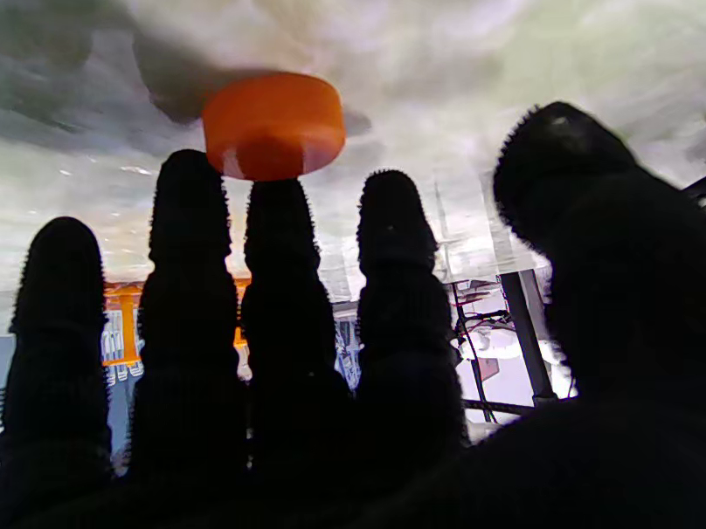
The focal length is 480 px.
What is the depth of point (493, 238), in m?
0.388
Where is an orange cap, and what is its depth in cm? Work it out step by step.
Pixel: (274, 130)
Edges: (204, 135), (341, 118)
Apparent size = √((341 − 204)² + (135 − 118)²) = 138 px
Physical size ≈ 3.1 cm
Distance = focal length × physical size / apparent size = 480 × 3.1 / 138 = 10.8 cm
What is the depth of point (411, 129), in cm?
14.3
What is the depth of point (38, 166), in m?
0.131
